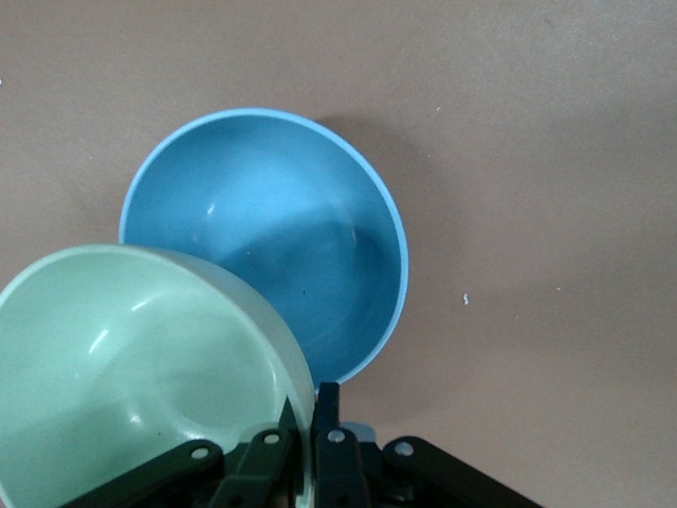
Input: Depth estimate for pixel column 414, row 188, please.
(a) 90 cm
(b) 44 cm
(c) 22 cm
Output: c
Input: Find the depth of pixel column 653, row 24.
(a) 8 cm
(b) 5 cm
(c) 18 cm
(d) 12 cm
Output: c
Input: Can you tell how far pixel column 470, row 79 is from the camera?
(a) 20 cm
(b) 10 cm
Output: a
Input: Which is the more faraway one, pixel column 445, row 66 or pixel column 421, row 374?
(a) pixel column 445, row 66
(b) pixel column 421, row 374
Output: b
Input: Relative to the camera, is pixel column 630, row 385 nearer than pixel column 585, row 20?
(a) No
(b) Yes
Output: a
